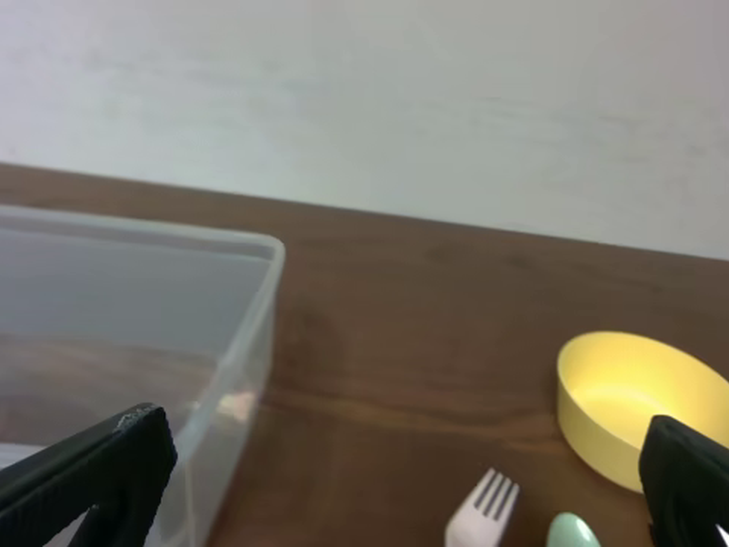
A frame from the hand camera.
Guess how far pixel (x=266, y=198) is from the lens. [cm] Around 63.4cm
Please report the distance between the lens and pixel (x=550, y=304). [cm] Around 47.2cm
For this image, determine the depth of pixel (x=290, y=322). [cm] Around 41.8cm
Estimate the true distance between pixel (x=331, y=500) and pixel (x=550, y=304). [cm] Around 29.5cm
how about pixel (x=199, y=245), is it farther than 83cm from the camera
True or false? False
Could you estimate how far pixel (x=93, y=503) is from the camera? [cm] Around 7.8cm
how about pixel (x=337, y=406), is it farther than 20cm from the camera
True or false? True
